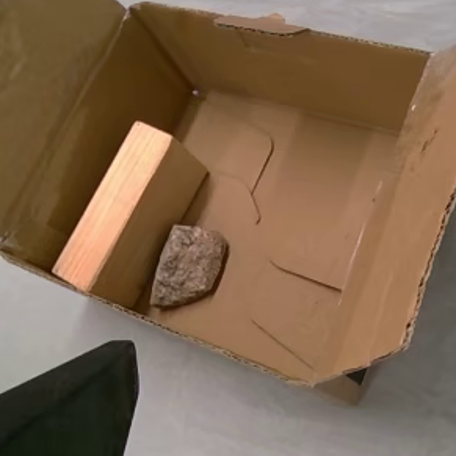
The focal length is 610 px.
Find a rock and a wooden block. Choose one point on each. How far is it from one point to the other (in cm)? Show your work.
Rock: at (195, 251), depth ≈ 40.8 cm
Wooden block: at (154, 177), depth ≈ 39.6 cm
Difference in the image plane ≈ 5.4 cm
Depth difference = 40.8 − 39.6 = 1.2 cm
Distance = √(difference in the image plane² + depth difference²) = √(5.4² + 1.2²) = 5.5 cm
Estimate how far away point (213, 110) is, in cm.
47.3
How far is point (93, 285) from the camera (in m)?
0.378
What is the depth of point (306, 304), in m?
0.396
